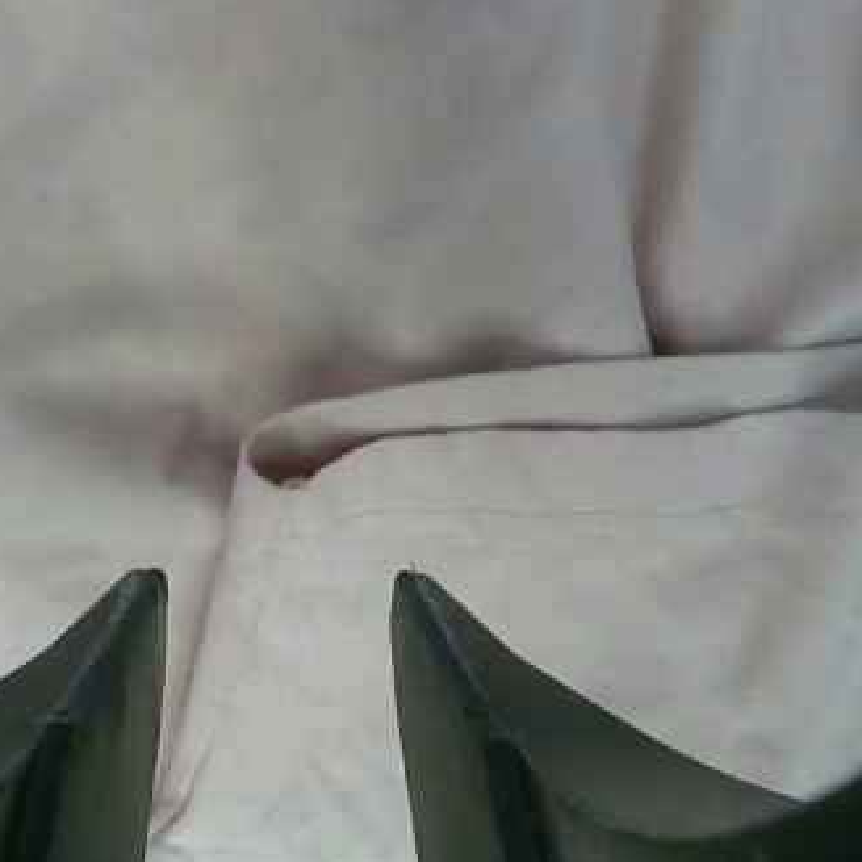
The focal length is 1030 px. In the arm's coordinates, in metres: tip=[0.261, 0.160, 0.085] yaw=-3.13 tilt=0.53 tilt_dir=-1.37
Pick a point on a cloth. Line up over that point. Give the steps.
Cloth: pixel (584, 224)
Going straight down, the gripper lands at: (318, 445)
Offset right in the image ≈ 0.051 m
Offset up in the image ≈ 0.043 m
Image right, in the arm's axes = (cos(yaw), sin(yaw)) = (cos(-3.13), sin(-3.13)) = (-1.000, -0.012)
Image up, in the arm's axes = (-sin(yaw), cos(yaw)) = (0.012, -1.000)
Move = offset right · image right + offset up · image up = 0.051 · (-1.000, -0.012) + 0.043 · (0.012, -1.000) = (-0.050, -0.044) m
Target = tip + move = (0.261, 0.160) + (-0.050, -0.044) = (0.211, 0.116) m
Length of the move = √((-0.050)² + (-0.044)²) = 0.067 m
Lined up before the move (within 0.02 m)? 0.067 ≥ 0.02, so no
